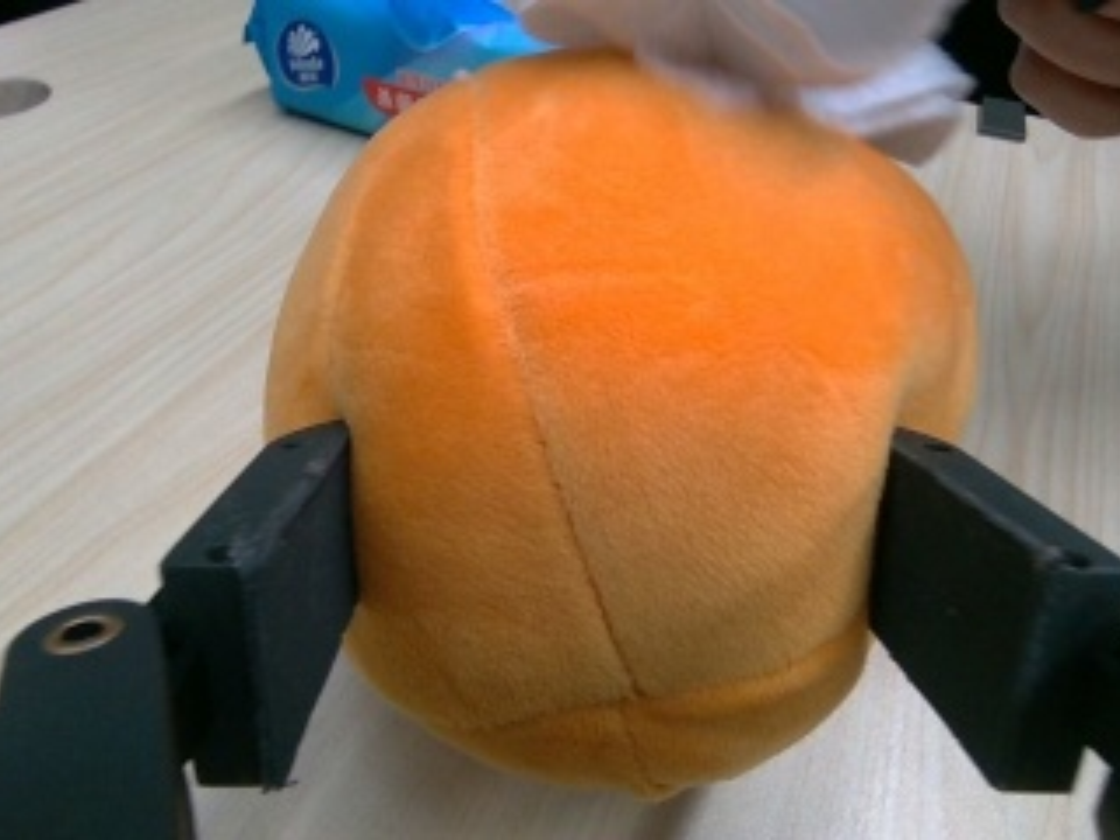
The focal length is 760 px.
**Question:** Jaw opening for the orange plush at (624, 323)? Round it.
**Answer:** Something like 0.08m.

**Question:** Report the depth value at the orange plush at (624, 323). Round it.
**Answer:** 0.08m, roughly.

